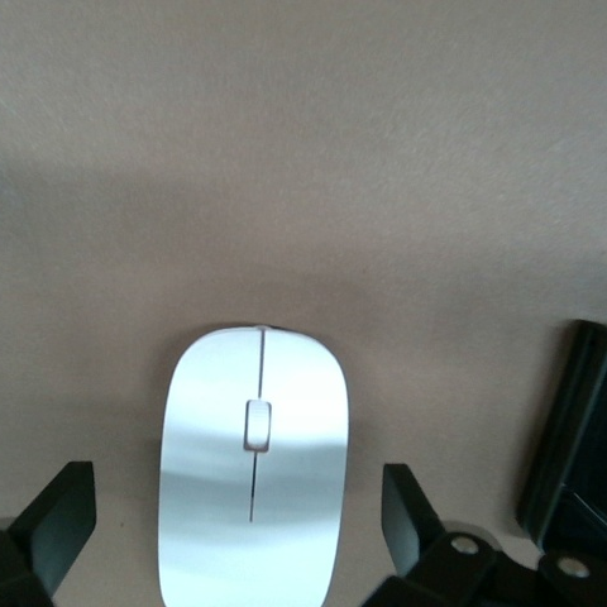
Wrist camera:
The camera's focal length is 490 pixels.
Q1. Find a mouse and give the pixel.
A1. <254, 467>

